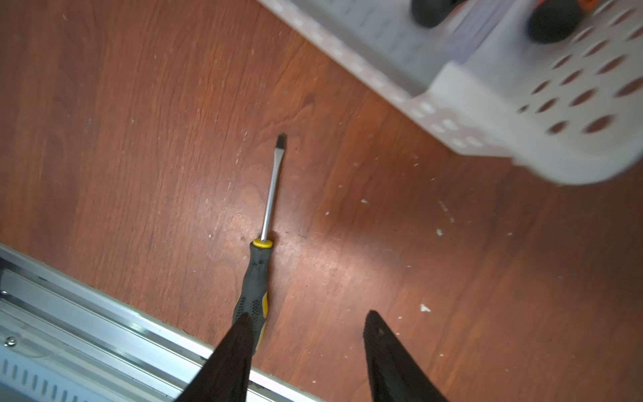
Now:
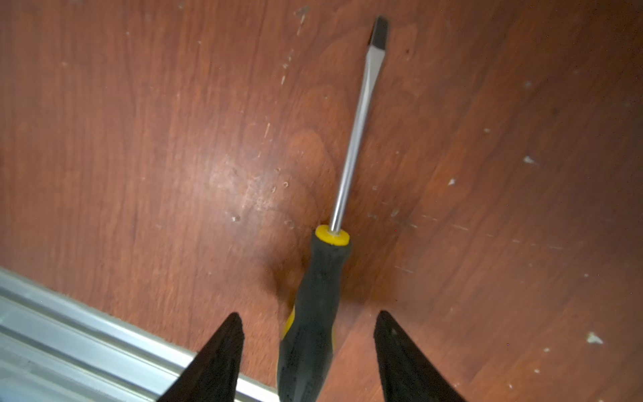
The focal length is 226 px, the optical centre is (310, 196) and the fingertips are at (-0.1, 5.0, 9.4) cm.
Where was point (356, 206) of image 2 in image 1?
[278, 227]
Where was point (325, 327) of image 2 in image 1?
[257, 297]
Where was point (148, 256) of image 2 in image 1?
[157, 261]
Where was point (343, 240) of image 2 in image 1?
[268, 245]
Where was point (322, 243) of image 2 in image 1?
[254, 246]
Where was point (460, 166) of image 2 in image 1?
[330, 205]
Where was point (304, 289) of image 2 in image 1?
[246, 275]
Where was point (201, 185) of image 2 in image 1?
[192, 216]
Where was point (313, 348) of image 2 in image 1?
[250, 311]
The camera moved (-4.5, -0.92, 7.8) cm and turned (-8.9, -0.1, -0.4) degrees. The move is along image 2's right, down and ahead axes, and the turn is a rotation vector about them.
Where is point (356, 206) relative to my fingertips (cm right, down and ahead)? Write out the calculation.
Match in image 1: (278, 227)
Lens distortion: small
Without the rotation = (278, 227) rotated by (8.9, 0.1, 0.4) degrees = (279, 191)
Shift in x = 279 - 356 = -77 px
Pixels from centre = 279 - 310 = -31 px
Depth = (focal length * move right - pixels from centre * move ahead) / shift = (226 * (-4.5) - (-31) * 7.8) / (-77) = (-1017 - (-241.8)) / (-77) = -775.2 / (-77) = 10.1 cm
Right of the camera = (x - centre x) * depth / focal length = (356 - 310) * 10.1 / 226 = 2.1 cm
Down from the camera = (y - centre y) * depth / focal length = (206 - 196) * 10.1 / 226 = 0.4 cm
From the fingertips = (right, down, depth) - fingertips = (2.1, 0.4, 10.1) - (-0.1, 5.0, 9.4) = (2.2, -4.6, 0.7) cm
Between the fingers? no
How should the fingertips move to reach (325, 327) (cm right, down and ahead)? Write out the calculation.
Match in image 1: (257, 297)
Lens distortion: small
Without the rotation = (257, 297) rotated by (8.9, 0.1, 0.4) degrees = (260, 257)
Shift in y = 257 - 327 = -70 px
Pixels from centre = 257 - 196 = 61 px
Depth = (focal length * move down - pixels from centre * move ahead) / shift = (226 * (-0.92) - 61 * 7.8) / (-70) = (-207.92 - 475.8) / (-70) = -683.72 / (-70) = 9.8 cm
Right of the camera: about 0.6 cm
Down from the camera: about 5.3 cm
From the fingertips = (right, down, depth) - fingertips = (0.6, 5.3, 9.8) - (-0.1, 5.0, 9.4) = (0.7, 0.3, 0.4) cm
Between the fingers? yes
